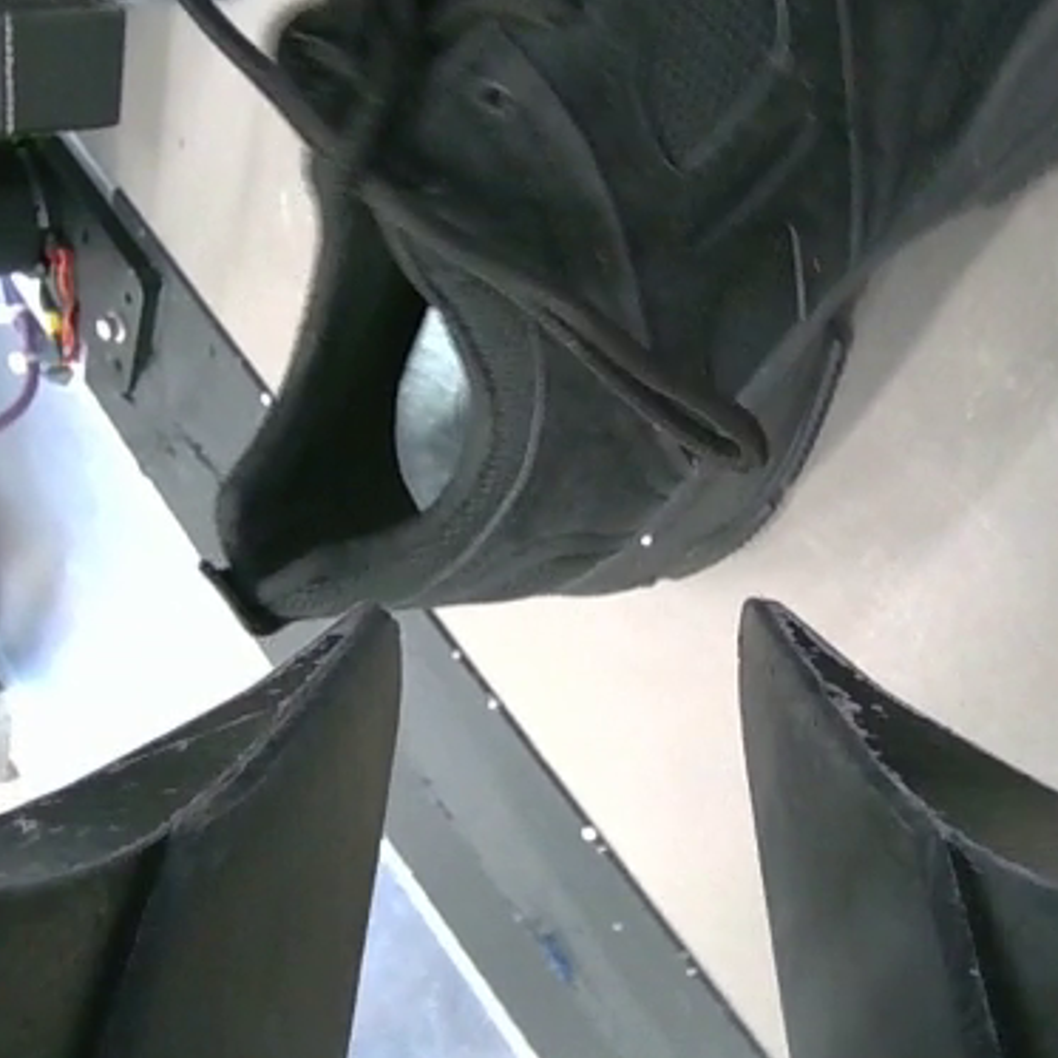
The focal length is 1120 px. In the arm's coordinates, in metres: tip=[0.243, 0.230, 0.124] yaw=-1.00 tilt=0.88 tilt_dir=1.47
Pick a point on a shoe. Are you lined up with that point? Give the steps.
Shoe: pixel (713, 41)
Spot straight below the gripper: (958, 431)
Gap right in the image ≈ -0.007 m
Gap up in the image ≈ 0.073 m
Image right, in the arm's axes = (cos(yaw), sin(yaw)) = (cos(-1.00), sin(-1.00)) = (0.540, -0.841)
Image up, in the arm's axes = (-sin(yaw), cos(yaw)) = (0.841, 0.540)
Move = gap right × image right + gap up × image up = -0.007 × (0.540, -0.841) + 0.073 × (0.841, 0.540) = (0.058, 0.045) m
Target = tip + move = (0.243, 0.230) + (0.058, 0.045) = (0.301, 0.275) m
Distance to move = √(0.058² + 0.045²) = 0.073 m
Lined up (within 0.02 m)? 0.073 ≥ 0.02, so no
